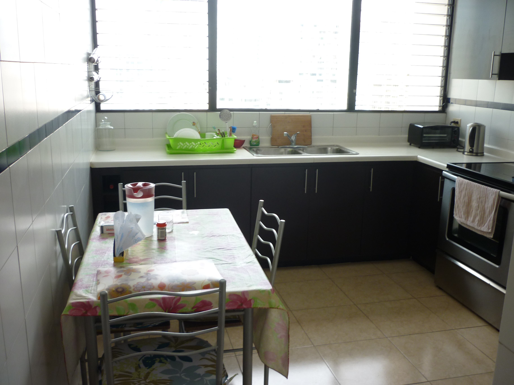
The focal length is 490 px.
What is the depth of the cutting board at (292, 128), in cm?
412.3
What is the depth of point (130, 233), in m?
1.903
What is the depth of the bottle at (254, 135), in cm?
406.4
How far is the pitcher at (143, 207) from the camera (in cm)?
223.6
